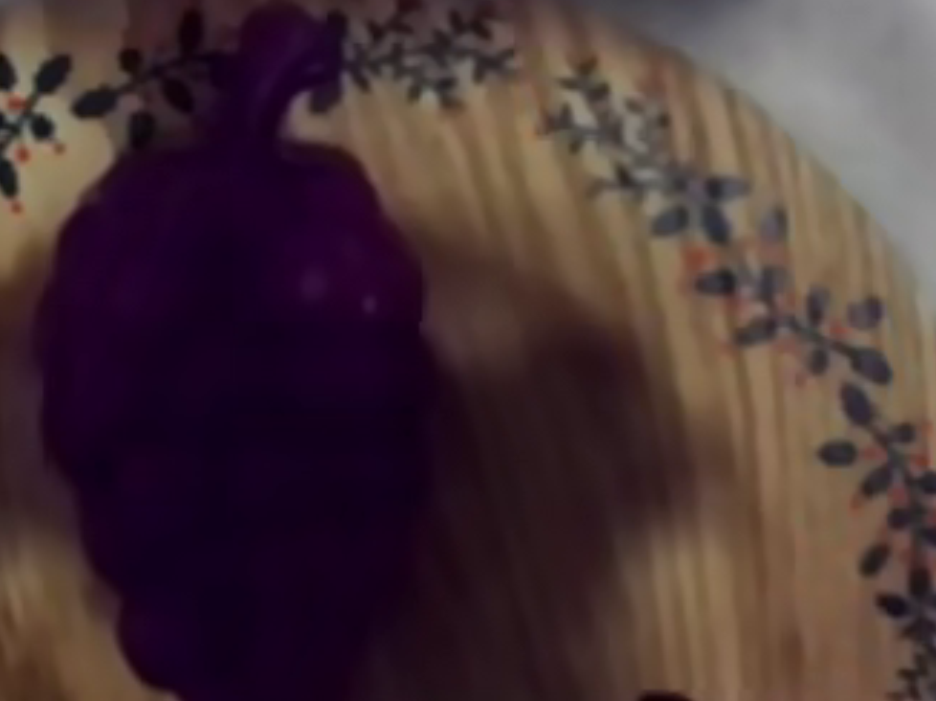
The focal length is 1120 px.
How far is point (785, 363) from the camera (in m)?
0.18
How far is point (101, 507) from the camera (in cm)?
17.6
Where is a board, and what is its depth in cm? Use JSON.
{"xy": [696, 530], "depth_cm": 19.9}
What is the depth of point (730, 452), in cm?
19.3
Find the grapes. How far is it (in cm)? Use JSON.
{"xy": [242, 386], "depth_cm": 16.0}
